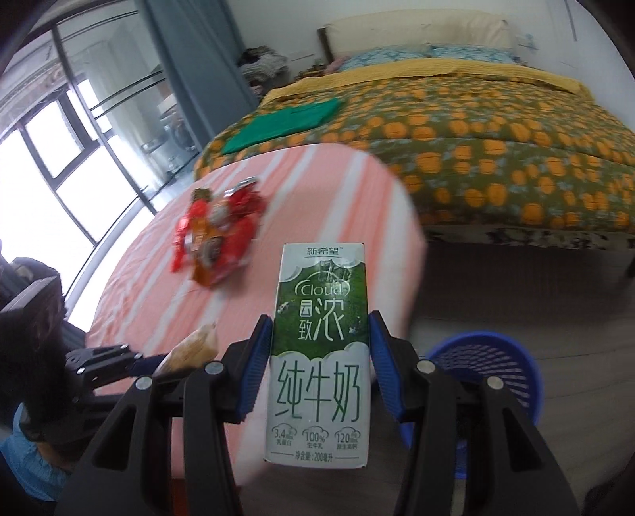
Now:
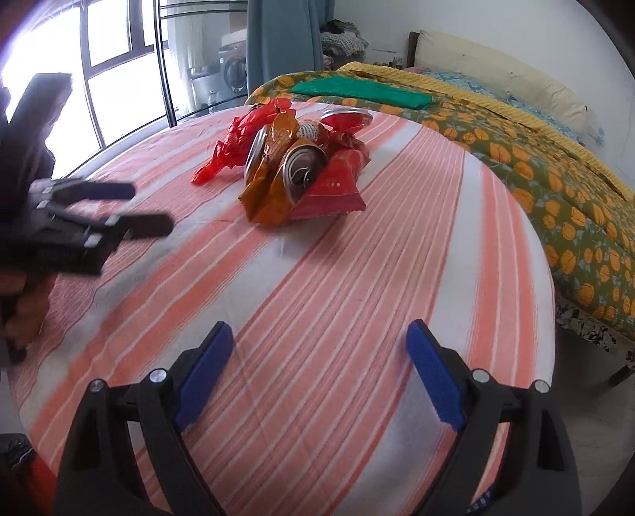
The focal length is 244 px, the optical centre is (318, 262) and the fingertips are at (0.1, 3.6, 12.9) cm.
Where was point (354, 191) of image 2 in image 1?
[244, 251]
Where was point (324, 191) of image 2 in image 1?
[224, 262]
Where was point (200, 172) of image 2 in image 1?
[172, 263]
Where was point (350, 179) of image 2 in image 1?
[241, 245]
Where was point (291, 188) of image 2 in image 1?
[210, 266]
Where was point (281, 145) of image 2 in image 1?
[201, 241]
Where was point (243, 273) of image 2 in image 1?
[203, 318]
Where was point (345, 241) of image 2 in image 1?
[251, 279]
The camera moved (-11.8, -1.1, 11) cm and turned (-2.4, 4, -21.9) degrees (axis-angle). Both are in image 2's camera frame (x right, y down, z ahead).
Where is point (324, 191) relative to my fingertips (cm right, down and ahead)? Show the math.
Match in image 1: (224, 262)
Lens distortion: too large to triangulate
Estimated depth ~ 14.1 cm
Right of the camera ~ 0.4 cm
Down from the camera ~ -4.3 cm
From the fingertips = (right, down, depth) - fingertips = (0.4, -4.3, 14.1) - (0.1, 3.6, 12.9) = (0.3, -7.9, 1.2) cm
Would the fingertips close on that exact spot? no
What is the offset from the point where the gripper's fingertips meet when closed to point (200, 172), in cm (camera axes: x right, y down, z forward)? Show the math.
Match in image 1: (172, 263)
Lens distortion: too large to triangulate
Estimated depth ~ 21.7 cm
Right of the camera ~ -12.1 cm
Down from the camera ~ -9.3 cm
From the fingertips = (right, down, depth) - fingertips = (-12.1, -9.3, 21.7) - (0.1, 3.6, 12.9) = (-12.2, -12.9, 8.8) cm
Would the fingertips close on that exact spot? no
